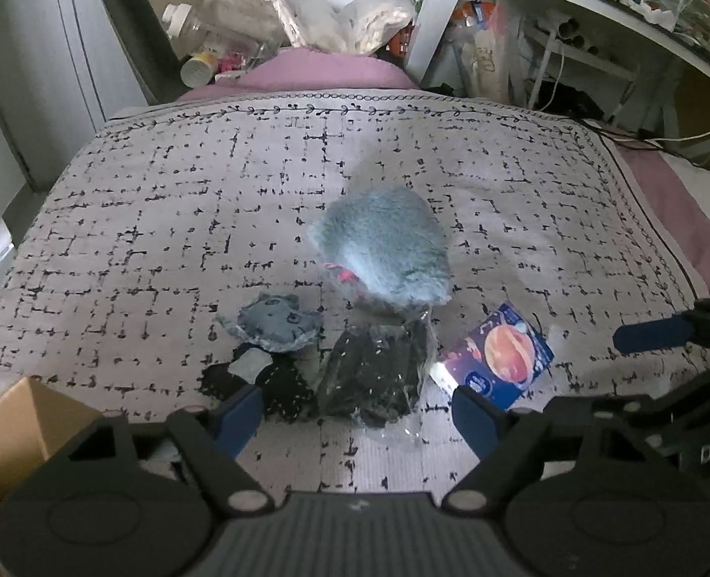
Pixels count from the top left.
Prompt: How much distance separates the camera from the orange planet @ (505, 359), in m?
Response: 0.210

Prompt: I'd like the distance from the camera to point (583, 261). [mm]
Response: 294

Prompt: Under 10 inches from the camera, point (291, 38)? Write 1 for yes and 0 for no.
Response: 0

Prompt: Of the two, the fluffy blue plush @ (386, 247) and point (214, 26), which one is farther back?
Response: point (214, 26)

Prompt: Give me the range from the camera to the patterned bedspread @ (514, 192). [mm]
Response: 348

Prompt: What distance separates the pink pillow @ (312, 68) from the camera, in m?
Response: 0.508

